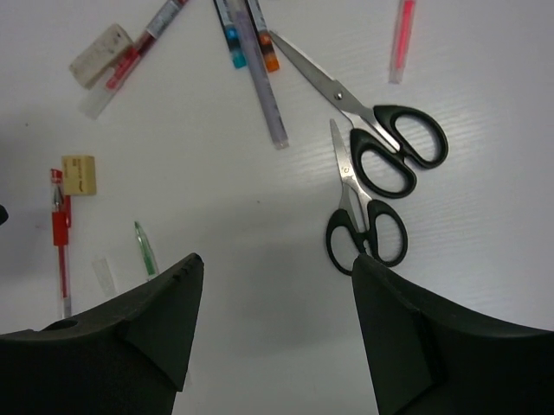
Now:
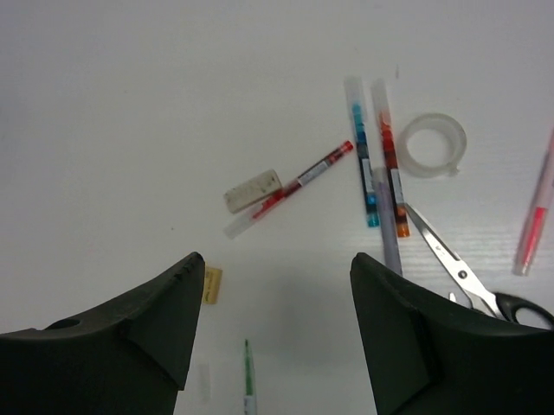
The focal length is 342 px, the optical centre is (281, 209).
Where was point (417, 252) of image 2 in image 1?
[289, 82]
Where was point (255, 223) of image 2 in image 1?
[115, 94]
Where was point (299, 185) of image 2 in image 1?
[152, 37]
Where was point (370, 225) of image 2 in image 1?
[236, 65]
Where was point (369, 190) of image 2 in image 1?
[226, 23]
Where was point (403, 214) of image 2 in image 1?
[268, 43]
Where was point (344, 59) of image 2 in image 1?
out of view
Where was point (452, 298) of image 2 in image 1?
[332, 123]
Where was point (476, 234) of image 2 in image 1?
[347, 48]
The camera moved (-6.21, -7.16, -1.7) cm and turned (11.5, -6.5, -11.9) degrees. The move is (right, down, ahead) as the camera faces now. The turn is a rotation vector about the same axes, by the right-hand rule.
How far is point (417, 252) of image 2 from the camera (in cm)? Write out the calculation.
In image 1: (289, 82)
Lens distortion: small
Corrected for the turn = (289, 82) rotated by (-11.5, 6.5, 11.9) degrees = (345, 162)
Disparity in y = 162 − 252 = -90 px
Pixels from centre = 162 − 209 = -47 px
Depth = (focal length × move down − pixels from centre × move ahead) / disparity = (342 × (-7.16) − (-47) × (-1.7)) / (-90) = (-2448.72 − 79.9) / (-90) = -2528.62 / (-90) = 28.1 cm
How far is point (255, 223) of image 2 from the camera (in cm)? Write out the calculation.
In image 1: (115, 94)
Lens distortion: small
Corrected for the turn = (115, 94) rotated by (-11.5, 6.5, 11.9) degrees = (185, 145)
Disparity in y = 145 − 223 = -78 px
Pixels from centre = 145 − 209 = -64 px
Depth = (focal length × move down − pixels from centre × move ahead) / disparity = (342 × (-7.16) − (-64) × (-1.7)) / (-78) = (-2448.72 − 108.8) / (-78) = -2557.52 / (-78) = 32.8 cm
